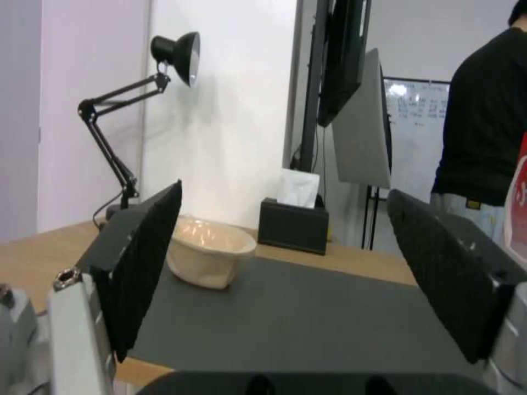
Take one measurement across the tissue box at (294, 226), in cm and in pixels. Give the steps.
Real size ≈ 19.8 cm
Edges: (259, 220), (327, 232)
Size in pixels = √((327 - 259)² + (232 - 220)²) = 69 px
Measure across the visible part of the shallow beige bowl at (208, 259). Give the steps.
Real size ≈ 12.8 cm
Edges: (201, 286), (218, 224)
Size in pixels = √((218 - 201)² + (286 - 224)²) = 64 px
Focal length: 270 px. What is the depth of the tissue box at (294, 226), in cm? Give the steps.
Depth = focal length × real size / size in pixels = 270 × 19.8 / 69 = 77.5 cm
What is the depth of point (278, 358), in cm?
33.5
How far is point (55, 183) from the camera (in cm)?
103.3
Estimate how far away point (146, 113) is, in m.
1.004
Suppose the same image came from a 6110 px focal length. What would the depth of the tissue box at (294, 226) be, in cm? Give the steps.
Depth = focal length × real size / size in pixels = 6110 × 19.8 / 69 = 1753.3 cm
